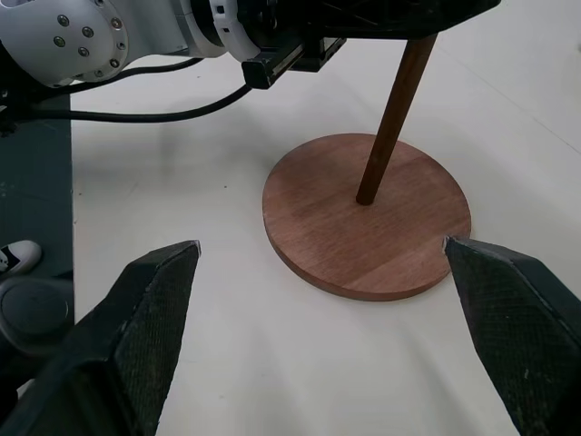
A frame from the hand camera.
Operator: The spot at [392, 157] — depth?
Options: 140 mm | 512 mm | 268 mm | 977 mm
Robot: 268 mm
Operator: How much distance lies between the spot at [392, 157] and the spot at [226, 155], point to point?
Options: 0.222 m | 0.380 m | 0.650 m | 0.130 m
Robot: 0.130 m
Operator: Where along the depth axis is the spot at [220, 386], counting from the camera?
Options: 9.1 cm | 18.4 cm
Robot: 18.4 cm
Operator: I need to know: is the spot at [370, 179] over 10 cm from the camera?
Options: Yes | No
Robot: Yes
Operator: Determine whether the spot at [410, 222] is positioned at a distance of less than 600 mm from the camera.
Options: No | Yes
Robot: Yes
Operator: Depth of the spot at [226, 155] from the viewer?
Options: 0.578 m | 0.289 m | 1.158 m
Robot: 0.289 m
